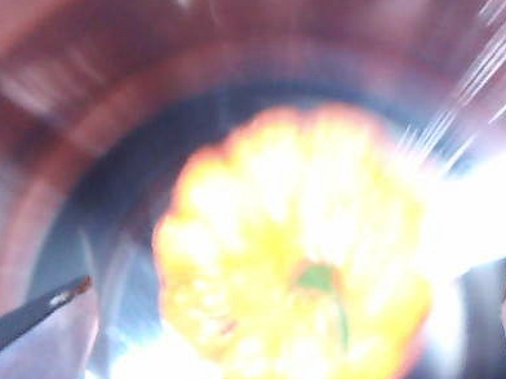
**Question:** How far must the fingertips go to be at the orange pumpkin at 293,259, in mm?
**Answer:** My estimate: 15 millimeters.

